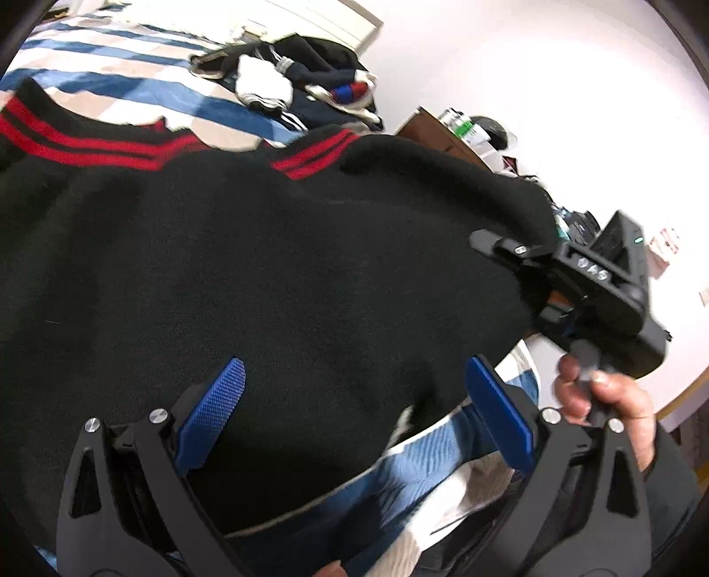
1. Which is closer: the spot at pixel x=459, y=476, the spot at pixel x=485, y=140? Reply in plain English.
Closer: the spot at pixel x=459, y=476
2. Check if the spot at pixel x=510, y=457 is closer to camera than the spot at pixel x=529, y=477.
no
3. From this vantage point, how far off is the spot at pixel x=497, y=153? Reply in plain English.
Depth: 1075 mm.
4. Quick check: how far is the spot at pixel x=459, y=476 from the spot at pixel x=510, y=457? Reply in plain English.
Looks like 195 mm.
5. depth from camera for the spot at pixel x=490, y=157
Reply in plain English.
That's 1063 mm.
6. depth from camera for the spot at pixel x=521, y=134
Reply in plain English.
I'd say 1123 mm.
